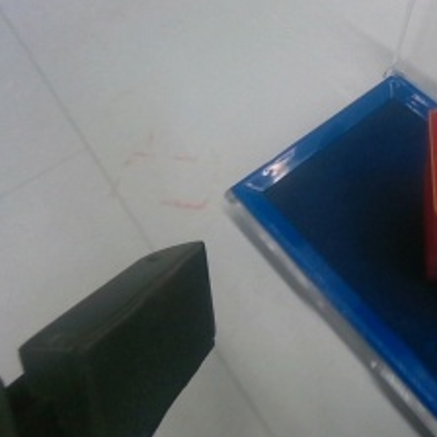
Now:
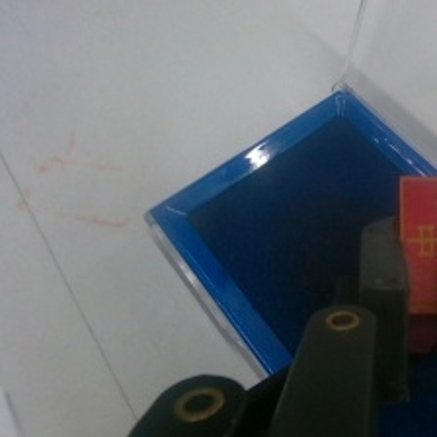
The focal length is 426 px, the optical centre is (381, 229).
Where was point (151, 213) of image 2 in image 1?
[231, 191]
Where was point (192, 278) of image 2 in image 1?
[273, 245]
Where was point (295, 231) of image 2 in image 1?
[362, 200]
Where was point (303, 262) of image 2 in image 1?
[372, 227]
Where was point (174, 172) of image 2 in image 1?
[244, 159]
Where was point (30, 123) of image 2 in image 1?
[114, 124]
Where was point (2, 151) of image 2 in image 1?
[93, 149]
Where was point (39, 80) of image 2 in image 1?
[119, 87]
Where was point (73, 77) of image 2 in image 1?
[147, 82]
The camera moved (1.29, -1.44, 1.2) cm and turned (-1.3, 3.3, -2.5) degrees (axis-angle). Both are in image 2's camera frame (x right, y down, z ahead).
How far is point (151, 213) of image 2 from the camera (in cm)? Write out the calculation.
In image 1: (231, 191)
Lens distortion: small
With the camera's turn undone = (231, 191) rotated by (1.3, -3.3, 2.5) degrees = (204, 173)
Shift in x = 204 − 151 = 53 px
Pixels from centre = 204 − 381 = -177 px
Depth = (focal length × move right − pixels from centre × move ahead) / shift = (426 × 1.29 − (-177) × 1.2) / 53 = (549.54 − (-212.4)) / 53 = 761.94 / 53 = 14.4 cm
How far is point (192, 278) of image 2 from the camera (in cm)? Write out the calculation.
In image 1: (273, 245)
Lens distortion: small
With the camera's turn undone = (273, 245) rotated by (1.3, -3.3, 2.5) degrees = (246, 230)
Shift in x = 246 − 192 = 54 px
Pixels from centre = 246 − 381 = -135 px
Depth = (focal length × move right − pixels from centre × move ahead) / shift = (426 × 1.29 − (-135) × 1.2) / 54 = (549.54 − (-162)) / 54 = 711.54 / 54 = 13.2 cm
